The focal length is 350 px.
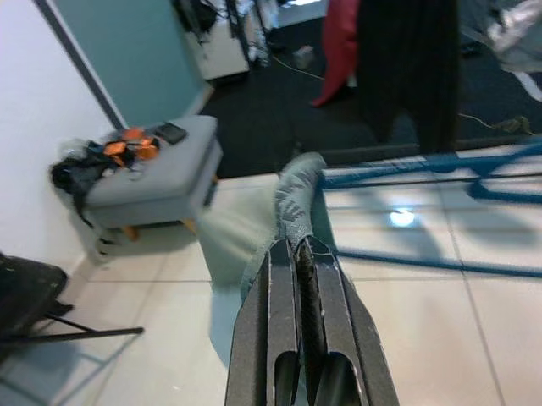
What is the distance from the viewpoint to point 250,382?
0.210ft

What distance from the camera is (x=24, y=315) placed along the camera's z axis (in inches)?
33.18

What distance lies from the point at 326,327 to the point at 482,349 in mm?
1033

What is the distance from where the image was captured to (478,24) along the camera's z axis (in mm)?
900

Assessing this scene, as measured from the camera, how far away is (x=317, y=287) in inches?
3.16

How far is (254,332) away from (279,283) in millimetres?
13

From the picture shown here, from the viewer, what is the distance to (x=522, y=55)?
2.781ft

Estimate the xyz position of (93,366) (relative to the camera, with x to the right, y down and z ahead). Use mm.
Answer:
(-559, 514, 1067)

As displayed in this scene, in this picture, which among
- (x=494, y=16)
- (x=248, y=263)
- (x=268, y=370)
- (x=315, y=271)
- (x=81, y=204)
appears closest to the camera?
(x=268, y=370)

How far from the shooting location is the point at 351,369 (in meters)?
0.065

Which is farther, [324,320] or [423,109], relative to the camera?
[423,109]

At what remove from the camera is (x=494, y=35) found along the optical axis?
86.1 cm

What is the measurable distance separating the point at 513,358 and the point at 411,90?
731 mm

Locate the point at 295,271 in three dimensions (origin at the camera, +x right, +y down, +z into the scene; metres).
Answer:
(0.006, 0.017, 0.086)

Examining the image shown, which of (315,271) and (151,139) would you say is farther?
(151,139)

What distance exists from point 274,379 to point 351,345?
1.6 centimetres

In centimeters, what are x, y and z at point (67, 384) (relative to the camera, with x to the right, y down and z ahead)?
(-62.5, 55.6, 104.3)

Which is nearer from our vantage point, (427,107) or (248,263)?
(248,263)

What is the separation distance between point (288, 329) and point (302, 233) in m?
0.041

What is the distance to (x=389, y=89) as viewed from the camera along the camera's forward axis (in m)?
0.941

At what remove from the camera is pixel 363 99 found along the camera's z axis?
3.366 ft

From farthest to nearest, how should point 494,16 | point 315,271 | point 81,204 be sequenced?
point 81,204 > point 494,16 > point 315,271

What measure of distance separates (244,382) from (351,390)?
0.020 m
